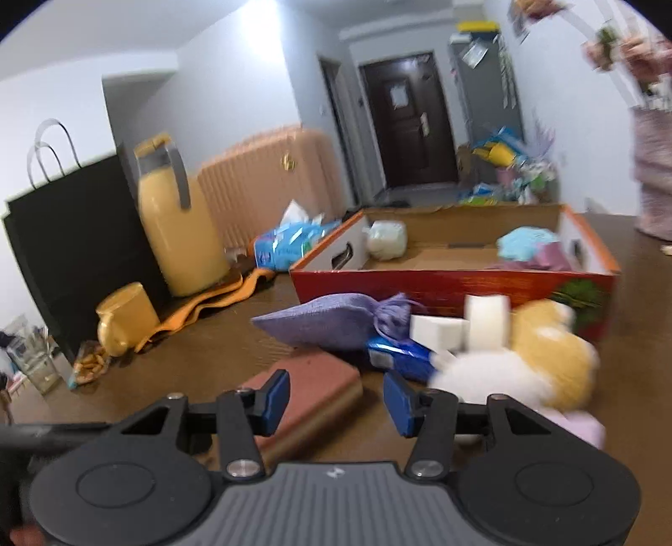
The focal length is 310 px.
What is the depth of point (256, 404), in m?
0.099
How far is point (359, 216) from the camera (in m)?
0.481
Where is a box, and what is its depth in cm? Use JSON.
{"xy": [451, 253], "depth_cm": 44.6}
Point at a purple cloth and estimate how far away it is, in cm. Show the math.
Position in the image: (337, 321)
Endpoints: (252, 322), (409, 321)
Apparent span = sqrt((409 - 252)^2 + (322 - 321)^2) = 157 px
Actual span ≈ 13.2 cm
Distance = focal length * actual span / apparent span = 310 * 13.2 / 157 = 26.1 cm
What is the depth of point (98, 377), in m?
0.371
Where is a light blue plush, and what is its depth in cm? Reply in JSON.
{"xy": [519, 245], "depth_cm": 35.0}
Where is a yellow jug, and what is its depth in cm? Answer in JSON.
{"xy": [176, 219], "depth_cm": 49.8}
